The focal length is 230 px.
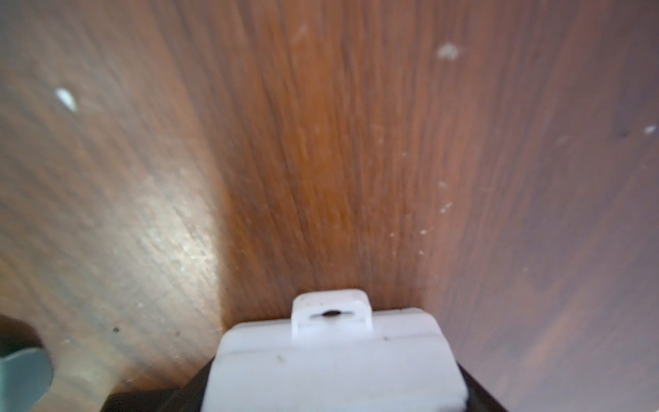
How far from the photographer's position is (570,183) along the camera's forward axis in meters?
0.064

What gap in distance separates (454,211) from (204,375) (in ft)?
0.303

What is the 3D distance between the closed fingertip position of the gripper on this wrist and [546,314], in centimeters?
9.9

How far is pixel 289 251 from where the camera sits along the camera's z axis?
0.222 ft

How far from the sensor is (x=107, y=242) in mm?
61

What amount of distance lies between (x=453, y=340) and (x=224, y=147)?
12.3 centimetres

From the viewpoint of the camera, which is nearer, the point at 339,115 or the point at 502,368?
the point at 339,115

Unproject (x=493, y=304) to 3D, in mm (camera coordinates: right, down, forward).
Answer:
(68, 36, 95)

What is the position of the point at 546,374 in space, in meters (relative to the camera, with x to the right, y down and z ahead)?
(0.142, 0.100, 0.149)

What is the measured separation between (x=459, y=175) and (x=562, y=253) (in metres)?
0.057

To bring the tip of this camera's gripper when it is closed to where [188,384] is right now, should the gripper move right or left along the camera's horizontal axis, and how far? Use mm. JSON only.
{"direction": "left", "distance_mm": 45}

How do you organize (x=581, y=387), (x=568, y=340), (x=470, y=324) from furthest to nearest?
(x=581, y=387) → (x=568, y=340) → (x=470, y=324)

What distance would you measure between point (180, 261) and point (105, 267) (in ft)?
0.069

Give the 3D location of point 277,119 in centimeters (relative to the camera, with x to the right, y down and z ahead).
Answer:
(-1.1, -1.8, 4.9)

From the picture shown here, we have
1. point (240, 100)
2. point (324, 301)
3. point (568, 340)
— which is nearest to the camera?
point (240, 100)

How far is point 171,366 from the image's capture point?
0.101m

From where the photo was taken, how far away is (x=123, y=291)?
72 millimetres

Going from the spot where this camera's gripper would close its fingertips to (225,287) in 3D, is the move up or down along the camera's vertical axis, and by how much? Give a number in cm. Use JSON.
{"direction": "up", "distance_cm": 2.7}

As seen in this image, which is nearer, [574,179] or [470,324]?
[574,179]

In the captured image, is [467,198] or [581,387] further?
[581,387]

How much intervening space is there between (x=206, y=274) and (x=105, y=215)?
2.8 cm

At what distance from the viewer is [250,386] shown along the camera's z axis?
6.3cm

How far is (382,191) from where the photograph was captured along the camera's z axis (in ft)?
0.198

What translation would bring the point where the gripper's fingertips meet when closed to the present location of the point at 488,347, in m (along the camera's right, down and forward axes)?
(0.082, 0.015, 0.022)

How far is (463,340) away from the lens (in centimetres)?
11.1

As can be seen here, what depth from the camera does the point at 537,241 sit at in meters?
0.076

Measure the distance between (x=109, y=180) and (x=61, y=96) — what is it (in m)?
0.016
